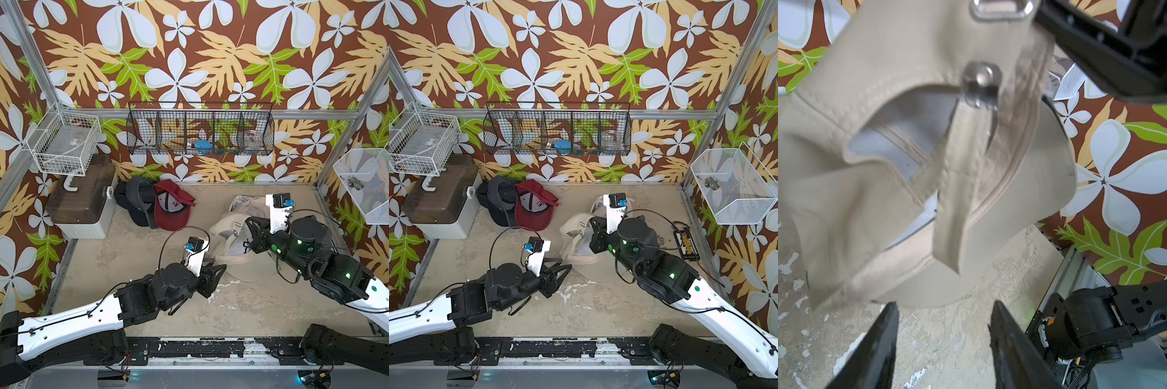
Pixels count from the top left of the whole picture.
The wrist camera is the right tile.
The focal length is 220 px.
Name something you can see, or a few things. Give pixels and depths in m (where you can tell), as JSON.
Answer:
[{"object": "cap", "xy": [874, 167]}, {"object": "strap", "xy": [958, 188]}, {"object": "metal buckle", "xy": [982, 84], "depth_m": 0.096}]

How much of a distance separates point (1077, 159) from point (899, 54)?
0.603m

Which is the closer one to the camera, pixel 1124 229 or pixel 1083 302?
pixel 1083 302

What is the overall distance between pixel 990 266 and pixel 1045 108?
39.7 cm

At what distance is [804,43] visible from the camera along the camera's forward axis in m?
0.468

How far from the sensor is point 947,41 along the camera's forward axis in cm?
9.3

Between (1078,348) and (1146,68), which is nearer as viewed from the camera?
(1146,68)

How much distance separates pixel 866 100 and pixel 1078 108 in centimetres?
59.5

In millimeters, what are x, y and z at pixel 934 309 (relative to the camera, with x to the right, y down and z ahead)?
(-65, 177, 357)

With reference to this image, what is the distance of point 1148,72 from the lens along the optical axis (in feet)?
0.323

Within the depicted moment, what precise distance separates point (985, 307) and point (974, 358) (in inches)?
3.14

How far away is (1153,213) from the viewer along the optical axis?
0.554 m

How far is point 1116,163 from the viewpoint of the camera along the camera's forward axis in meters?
0.564

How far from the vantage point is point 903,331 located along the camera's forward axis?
312 mm

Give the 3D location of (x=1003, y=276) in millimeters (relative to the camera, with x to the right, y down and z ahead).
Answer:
(61, 163, 477)

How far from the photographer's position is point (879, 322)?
77 mm

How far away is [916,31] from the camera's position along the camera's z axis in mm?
90

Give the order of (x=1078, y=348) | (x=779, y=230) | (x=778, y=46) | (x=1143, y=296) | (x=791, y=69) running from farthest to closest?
(x=791, y=69) → (x=778, y=46) → (x=1078, y=348) → (x=1143, y=296) → (x=779, y=230)
